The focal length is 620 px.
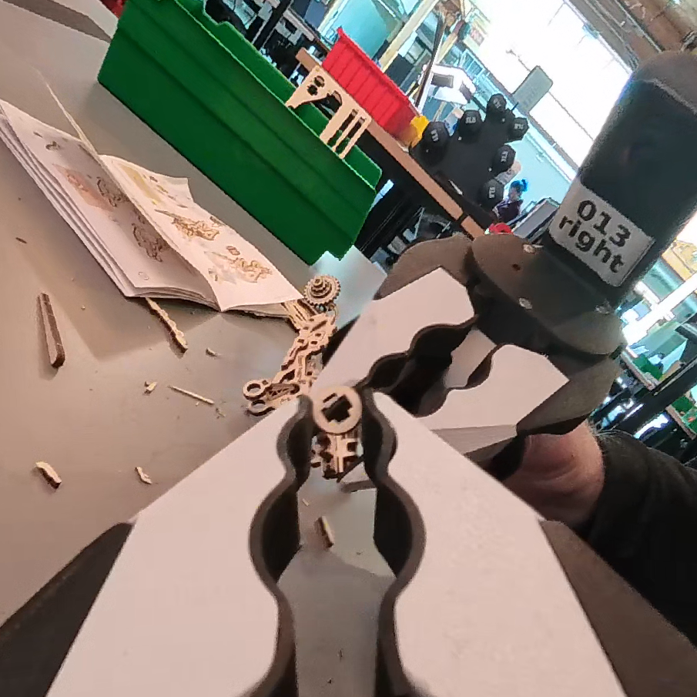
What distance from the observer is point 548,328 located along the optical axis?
0.24 metres

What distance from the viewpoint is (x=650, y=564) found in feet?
1.11

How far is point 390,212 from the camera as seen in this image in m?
3.08

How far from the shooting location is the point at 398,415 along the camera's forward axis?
122mm

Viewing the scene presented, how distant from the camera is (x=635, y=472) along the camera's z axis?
1.121 feet

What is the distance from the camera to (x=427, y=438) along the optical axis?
4.47 inches
